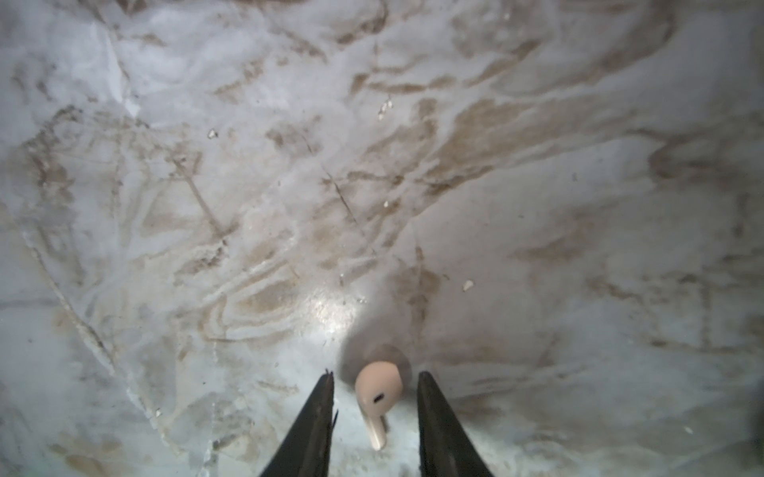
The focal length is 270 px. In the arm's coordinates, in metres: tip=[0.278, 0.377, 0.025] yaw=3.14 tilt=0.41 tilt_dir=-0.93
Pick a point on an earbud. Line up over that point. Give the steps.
Earbud: pixel (378, 381)
Spot straight below the gripper: (373, 388)
Gap right in the image: about 0.002 m
Gap up in the image: about 0.003 m
Image right, in the arm's axes = (cos(yaw), sin(yaw)) = (cos(3.14), sin(3.14)) = (-1.000, 0.002)
Image up, in the arm's axes = (-sin(yaw), cos(yaw)) = (-0.002, -1.000)
Move = gap right * image right + gap up * image up = 0.002 * (-1.000, 0.002) + 0.003 * (-0.002, -1.000) = (-0.002, -0.003) m
Goal = tip + move = (0.278, 0.377) + (-0.002, -0.003) = (0.276, 0.374) m
Length of the move = sqrt((-0.002)^2 + (-0.003)^2) = 0.004 m
Lined up already (within 0.02 m)? 0.004 < 0.02, so yes
